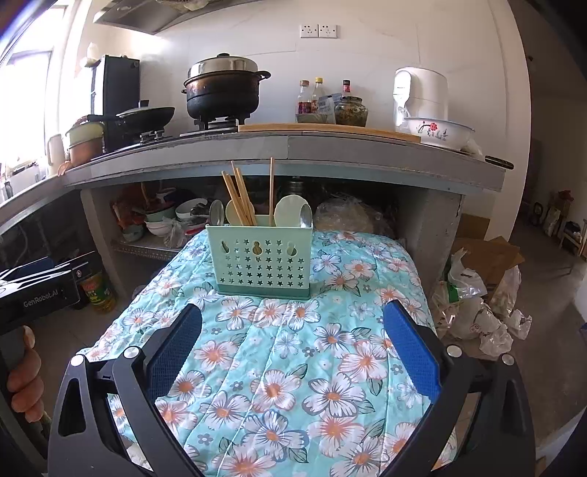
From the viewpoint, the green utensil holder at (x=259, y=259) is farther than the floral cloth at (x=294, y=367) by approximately 11 cm.
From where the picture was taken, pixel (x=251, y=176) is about 94 cm away.
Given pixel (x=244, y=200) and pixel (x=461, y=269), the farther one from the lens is pixel (x=461, y=269).
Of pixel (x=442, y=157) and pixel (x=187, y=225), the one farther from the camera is pixel (x=187, y=225).
